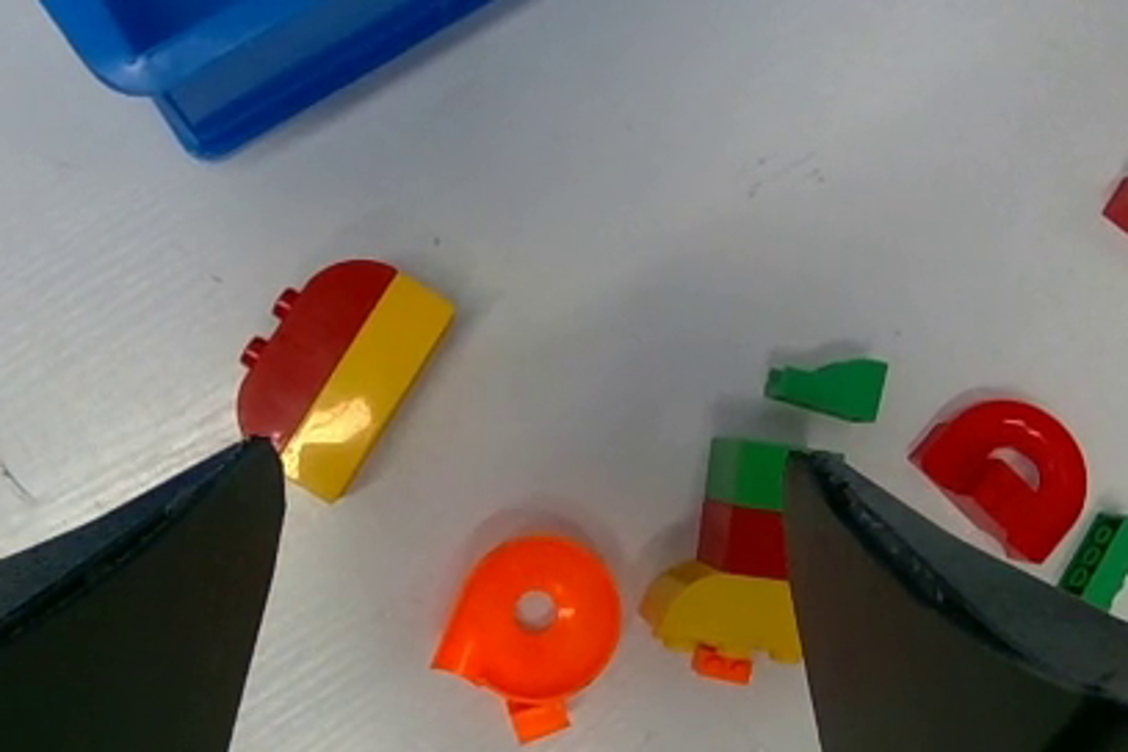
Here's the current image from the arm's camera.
Query: The red arch: which way does the orange round lego near (x=534, y=617) have to move to get there, right or left?
Result: Right.
Query: Is the red arch narrow enough to fit between gripper fingers opened all the way to 1 inch?
Result: Nope.
Query: With the red arch as the fixed target, is the orange round lego near (x=534, y=617) moved down or up in the image?
Result: Up.
